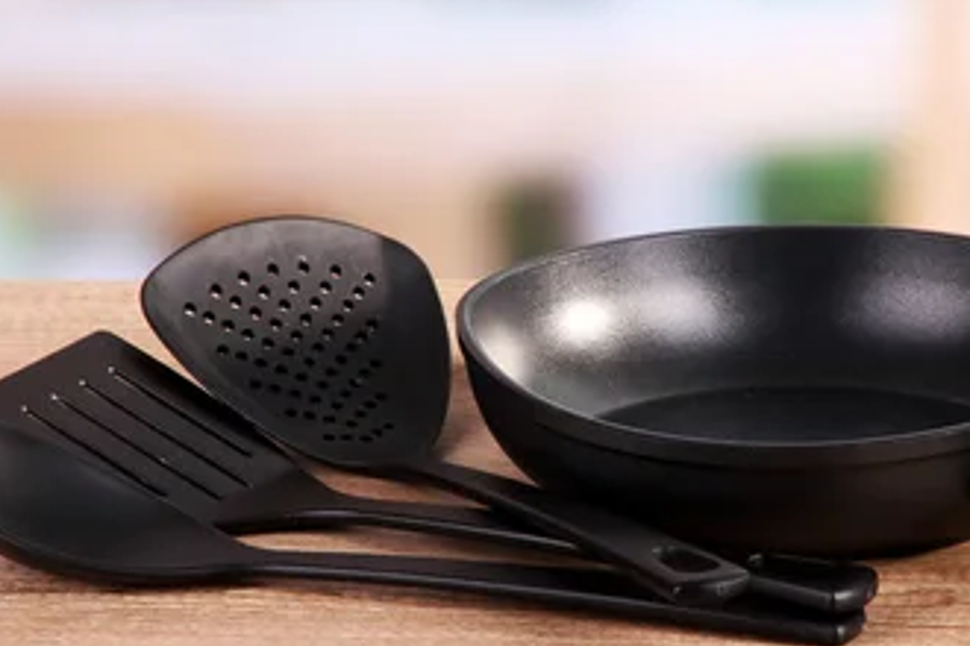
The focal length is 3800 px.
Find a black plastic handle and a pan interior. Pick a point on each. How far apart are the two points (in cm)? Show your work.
Black plastic handle: pixel (501, 532), depth ≈ 125.9 cm
Pan interior: pixel (800, 333), depth ≈ 142.5 cm
Offset in the image plane ≈ 12.4 cm
Depth offset = 142.5 - 125.9 = 16.6 cm
Straight-line distance = √(offset in the image plane² + depth offset²) = √(12.4² + 16.6²) = 20.7 cm
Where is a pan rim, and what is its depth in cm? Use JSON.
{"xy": [800, 447], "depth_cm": 119.5}
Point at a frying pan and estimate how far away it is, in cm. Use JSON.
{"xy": [871, 394], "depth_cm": 139.1}
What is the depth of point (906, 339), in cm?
141.4
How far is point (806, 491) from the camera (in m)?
1.205
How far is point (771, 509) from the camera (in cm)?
121.0
